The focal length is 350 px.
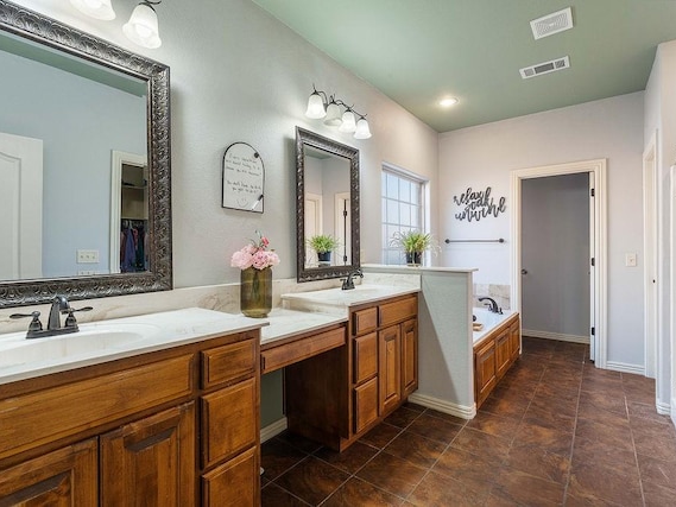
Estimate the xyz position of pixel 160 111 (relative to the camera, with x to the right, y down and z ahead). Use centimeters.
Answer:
(-84, -68, 166)

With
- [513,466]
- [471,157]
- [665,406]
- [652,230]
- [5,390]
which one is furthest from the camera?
[471,157]

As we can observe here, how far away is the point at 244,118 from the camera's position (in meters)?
2.07

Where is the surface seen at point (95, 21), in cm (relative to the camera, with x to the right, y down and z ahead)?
(-102, -98, 147)

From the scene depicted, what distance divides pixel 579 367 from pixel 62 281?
4.15m

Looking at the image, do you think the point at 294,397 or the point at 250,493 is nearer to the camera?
the point at 250,493

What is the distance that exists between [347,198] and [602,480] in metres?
2.30

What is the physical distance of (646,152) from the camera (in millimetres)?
3067

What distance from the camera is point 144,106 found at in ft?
5.33

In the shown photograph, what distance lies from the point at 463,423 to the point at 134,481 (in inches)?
80.7

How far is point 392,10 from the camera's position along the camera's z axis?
84.3 inches

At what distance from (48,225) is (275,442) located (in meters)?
1.67

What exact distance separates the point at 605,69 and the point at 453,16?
160cm

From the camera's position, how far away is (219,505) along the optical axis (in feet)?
4.17

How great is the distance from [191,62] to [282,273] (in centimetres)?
129

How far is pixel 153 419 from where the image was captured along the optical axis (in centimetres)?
109

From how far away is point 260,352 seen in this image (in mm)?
1509

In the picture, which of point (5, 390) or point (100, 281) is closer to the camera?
point (5, 390)

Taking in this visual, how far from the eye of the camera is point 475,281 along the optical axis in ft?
13.7

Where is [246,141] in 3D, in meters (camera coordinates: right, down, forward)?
(-0.54, -0.66, 2.08)

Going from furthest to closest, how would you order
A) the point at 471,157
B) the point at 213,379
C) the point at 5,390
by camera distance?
the point at 471,157
the point at 213,379
the point at 5,390

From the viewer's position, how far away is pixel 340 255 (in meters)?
2.76

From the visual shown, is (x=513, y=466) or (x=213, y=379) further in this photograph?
(x=513, y=466)
